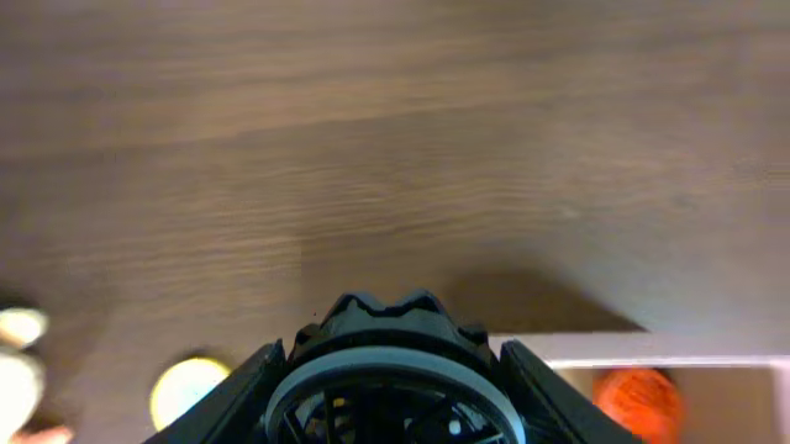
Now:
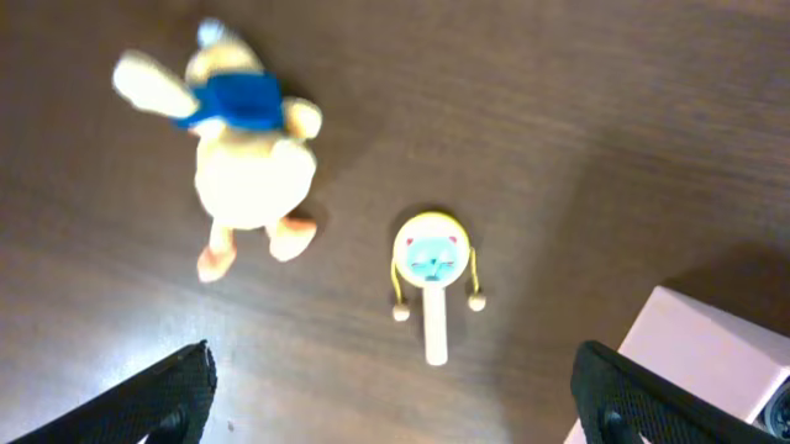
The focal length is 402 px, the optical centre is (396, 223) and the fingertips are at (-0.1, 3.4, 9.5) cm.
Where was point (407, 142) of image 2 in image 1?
[140, 304]
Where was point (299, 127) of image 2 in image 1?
[11, 338]
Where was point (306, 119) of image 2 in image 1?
[20, 327]
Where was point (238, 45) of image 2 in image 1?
out of view
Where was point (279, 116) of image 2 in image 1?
out of view
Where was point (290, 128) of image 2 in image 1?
[2, 341]
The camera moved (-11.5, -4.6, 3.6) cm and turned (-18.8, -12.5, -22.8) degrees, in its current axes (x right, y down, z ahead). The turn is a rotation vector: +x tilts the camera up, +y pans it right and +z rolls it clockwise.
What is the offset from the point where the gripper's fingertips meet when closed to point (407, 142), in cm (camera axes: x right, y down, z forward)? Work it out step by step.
Match in image 1: (140, 304)
Lens distortion: small
Without the rotation = (140, 304) rotated by (18.8, 12.5, 22.8) degrees = (259, 91)
Parallax in x = 259 - 407 = -148 px
Pixels from centre = 259 - 396 = -137 px
Depth = (focal length * move right - pixels from centre * move ahead) / parallax = (402 * (-11.5) - (-137) * 3.6) / (-148) = (-4623 - (-493.2)) / (-148) = -4129.8 / (-148) = 27.9 cm
Right of the camera = (x - centre x) * depth / focal length = (407 - 396) * 27.9 / 402 = 0.8 cm
Down from the camera = (y - centre y) * depth / focal length = (142 - 223) * 27.9 / 402 = -5.6 cm
Offset = (right, down, depth) - fingertips = (0.8, -5.6, 27.9) - (-0.1, 3.4, 9.5) = (0.9, -9.0, 18.4) cm
If I closed now, would that point be between the fingertips? no
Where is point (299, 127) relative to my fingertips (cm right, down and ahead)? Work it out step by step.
Match in image 1: (11, 338)
Lens distortion: small
Without the rotation = (11, 338) rotated by (18.8, 12.5, 22.8) degrees = (158, 80)
Parallax in x = 158 - 299 = -141 px
Pixels from centre = 158 - 396 = -238 px
Depth = (focal length * move right - pixels from centre * move ahead) / parallax = (402 * (-11.5) - (-238) * 3.6) / (-141) = (-4623 - (-856.8)) / (-141) = -3766.2 / (-141) = 26.7 cm
Right of the camera = (x - centre x) * depth / focal length = (299 - 396) * 26.7 / 402 = -6.4 cm
Down from the camera = (y - centre y) * depth / focal length = (127 - 223) * 26.7 / 402 = -6.4 cm
Offset = (right, down, depth) - fingertips = (-6.4, -6.4, 26.7) - (-0.1, 3.4, 9.5) = (-6.3, -9.8, 17.2) cm
If I closed now, would that point be between the fingertips? no
